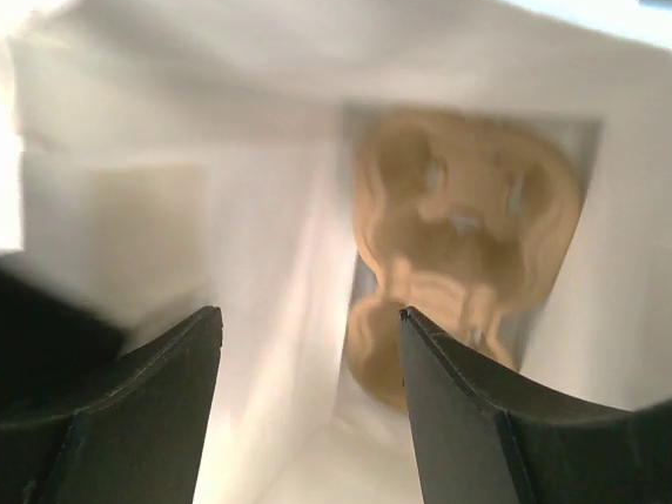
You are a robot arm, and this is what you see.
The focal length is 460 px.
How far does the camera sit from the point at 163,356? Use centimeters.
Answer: About 10.0cm.
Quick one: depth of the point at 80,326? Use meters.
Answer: About 0.091m.
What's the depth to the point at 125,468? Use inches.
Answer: About 3.1in.
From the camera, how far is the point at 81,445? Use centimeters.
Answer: About 6.5cm.
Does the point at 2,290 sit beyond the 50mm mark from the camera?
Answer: Yes.
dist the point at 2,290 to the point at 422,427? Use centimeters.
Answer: About 9.6cm.
